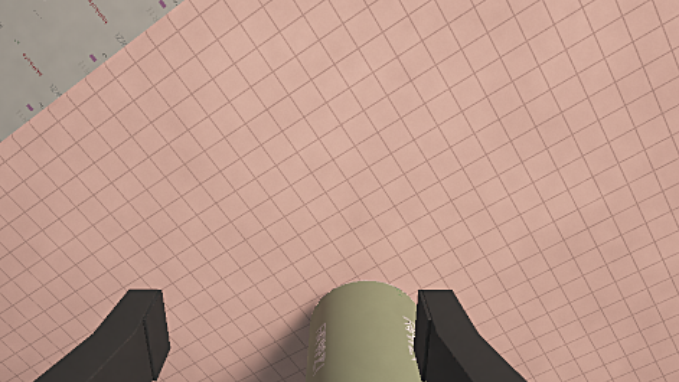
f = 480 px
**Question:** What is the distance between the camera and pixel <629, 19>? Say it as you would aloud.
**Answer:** two hundred twenty millimetres

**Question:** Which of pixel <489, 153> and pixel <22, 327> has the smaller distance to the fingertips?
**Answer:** pixel <489, 153>

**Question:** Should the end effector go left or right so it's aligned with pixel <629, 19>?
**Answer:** right

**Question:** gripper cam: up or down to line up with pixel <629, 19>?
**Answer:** up

